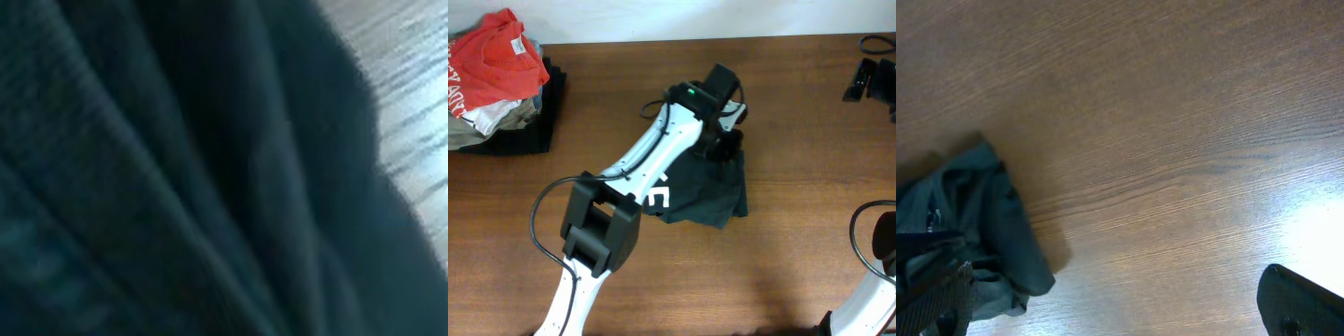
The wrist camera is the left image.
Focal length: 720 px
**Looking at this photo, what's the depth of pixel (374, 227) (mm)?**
154 mm

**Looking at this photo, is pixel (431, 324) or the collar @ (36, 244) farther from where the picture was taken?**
pixel (431, 324)

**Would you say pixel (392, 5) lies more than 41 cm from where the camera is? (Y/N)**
N

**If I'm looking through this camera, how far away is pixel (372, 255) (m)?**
0.153 m

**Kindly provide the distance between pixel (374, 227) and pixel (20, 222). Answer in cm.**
7.4 cm

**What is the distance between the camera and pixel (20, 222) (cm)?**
12.1 cm

